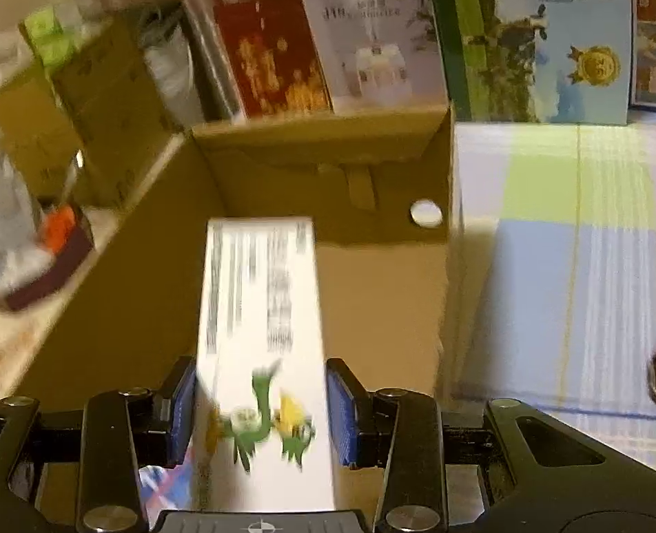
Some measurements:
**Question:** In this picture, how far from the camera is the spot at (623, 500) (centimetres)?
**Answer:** 5.8 cm.

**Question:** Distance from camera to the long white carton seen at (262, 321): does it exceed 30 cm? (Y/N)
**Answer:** N.

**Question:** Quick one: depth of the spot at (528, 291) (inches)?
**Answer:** 14.7 in.

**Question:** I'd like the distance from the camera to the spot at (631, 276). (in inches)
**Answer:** 14.0 in.

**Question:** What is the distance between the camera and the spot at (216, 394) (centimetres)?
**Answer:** 12.5 cm.

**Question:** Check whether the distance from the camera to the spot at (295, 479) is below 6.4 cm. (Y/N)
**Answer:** N.

